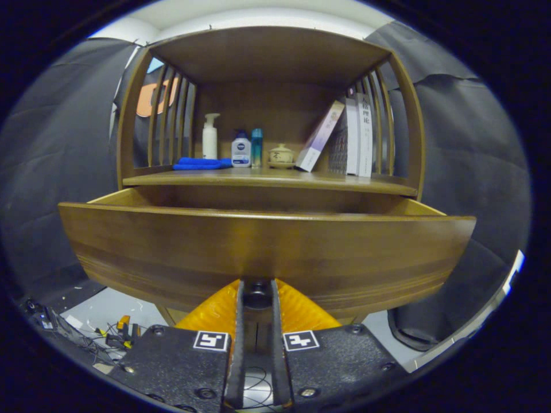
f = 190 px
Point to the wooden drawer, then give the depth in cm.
(x=265, y=247), 12.7 cm
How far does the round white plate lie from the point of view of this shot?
not in the image
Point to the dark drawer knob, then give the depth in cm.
(x=258, y=295), 11.2 cm
